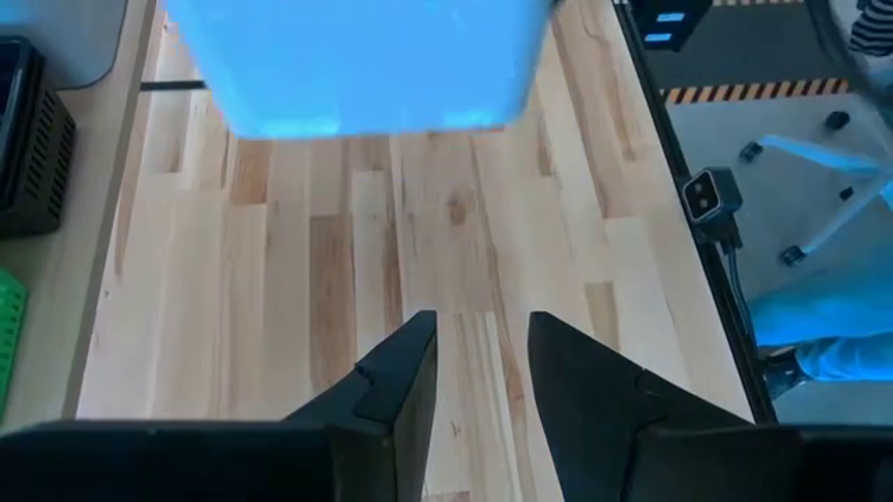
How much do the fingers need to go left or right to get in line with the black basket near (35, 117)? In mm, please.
left by 257
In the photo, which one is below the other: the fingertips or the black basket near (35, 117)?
the fingertips
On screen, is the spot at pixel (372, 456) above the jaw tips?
no
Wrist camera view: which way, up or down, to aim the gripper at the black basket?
up
